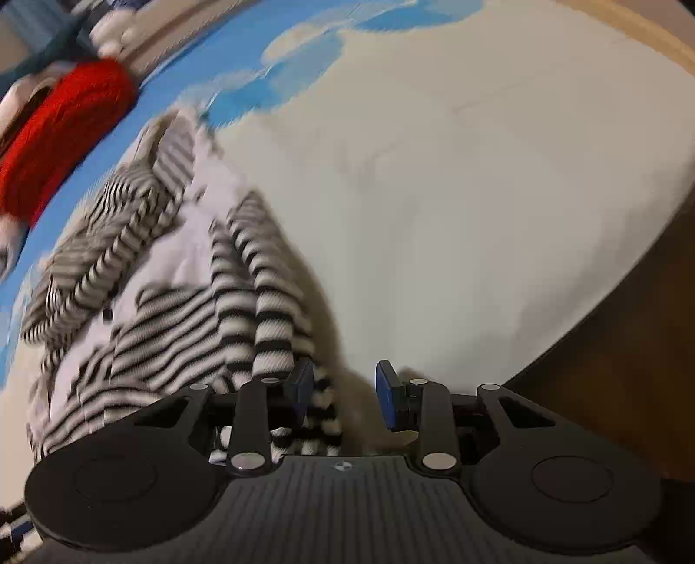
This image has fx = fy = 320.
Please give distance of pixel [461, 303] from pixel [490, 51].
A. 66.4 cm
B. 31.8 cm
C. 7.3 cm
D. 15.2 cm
B
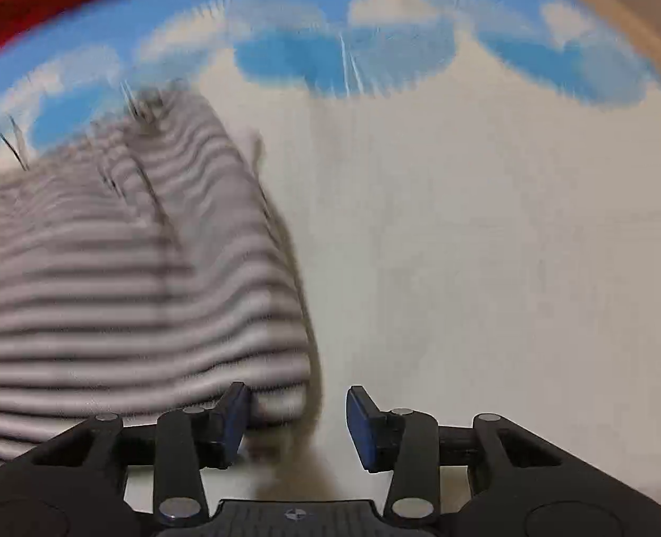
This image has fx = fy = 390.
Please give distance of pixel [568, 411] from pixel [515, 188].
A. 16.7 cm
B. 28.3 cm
A
